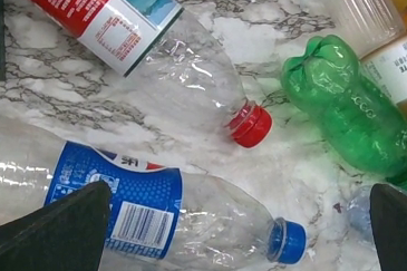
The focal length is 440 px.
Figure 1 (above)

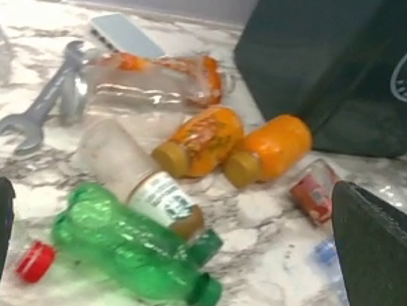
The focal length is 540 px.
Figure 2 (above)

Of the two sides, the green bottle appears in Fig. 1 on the right.
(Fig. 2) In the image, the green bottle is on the left.
